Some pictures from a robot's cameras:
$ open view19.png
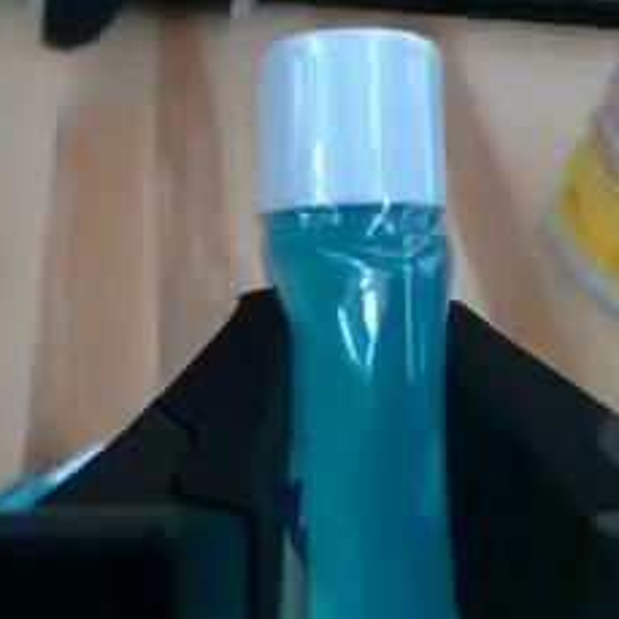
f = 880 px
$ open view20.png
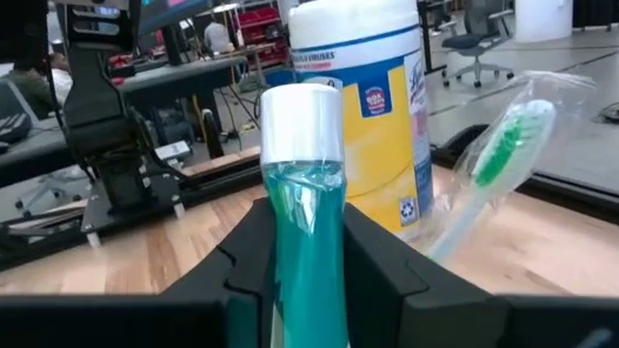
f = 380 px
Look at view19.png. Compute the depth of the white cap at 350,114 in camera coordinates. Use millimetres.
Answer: ~94 millimetres
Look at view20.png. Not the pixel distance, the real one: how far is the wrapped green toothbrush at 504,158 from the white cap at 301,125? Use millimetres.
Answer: ~59 millimetres
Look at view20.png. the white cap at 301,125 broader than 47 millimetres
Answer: No
